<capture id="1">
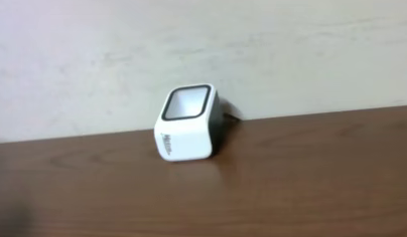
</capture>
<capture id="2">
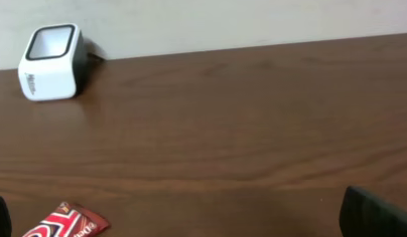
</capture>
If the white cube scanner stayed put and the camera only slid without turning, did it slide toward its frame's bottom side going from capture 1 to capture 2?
yes
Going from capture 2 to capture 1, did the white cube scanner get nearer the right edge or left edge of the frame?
right edge
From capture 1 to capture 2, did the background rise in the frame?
yes
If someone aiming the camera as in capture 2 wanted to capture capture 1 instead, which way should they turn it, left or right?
left
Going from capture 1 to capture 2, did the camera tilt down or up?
down
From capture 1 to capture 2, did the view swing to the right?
yes
